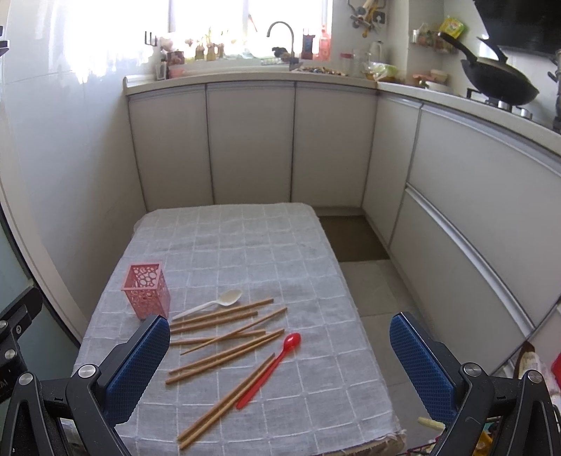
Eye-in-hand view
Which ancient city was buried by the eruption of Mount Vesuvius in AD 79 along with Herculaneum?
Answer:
Pompeii was buried along with Herculaneum.
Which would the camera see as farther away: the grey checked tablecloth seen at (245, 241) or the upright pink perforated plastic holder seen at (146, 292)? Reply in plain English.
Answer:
The grey checked tablecloth is further away.
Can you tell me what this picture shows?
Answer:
It shows a kitchen seen from a gripper's camera, with a cloth-covered surface holding chopsticks or sticks, two spoons and a pink perforated holder.
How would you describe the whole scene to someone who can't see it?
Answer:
A kitchen with pale cabinets and a counter running along the back and right side, where a faucet stands by a bright window and a dark wok sits on the right. In the middle is a surface covered with a light grey checked cloth, holding several brown wooden sticks, a white spoon, a red spoon and a pink perforated holder. Two blue-padded gripper fingers reach in from the bottom corners.
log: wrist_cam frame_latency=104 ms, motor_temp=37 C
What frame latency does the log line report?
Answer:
The log line reports a frame latency of 104 ms.
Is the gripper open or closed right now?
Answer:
The gripper is open.
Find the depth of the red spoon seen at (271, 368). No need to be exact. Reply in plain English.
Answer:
Roughly 416mm.
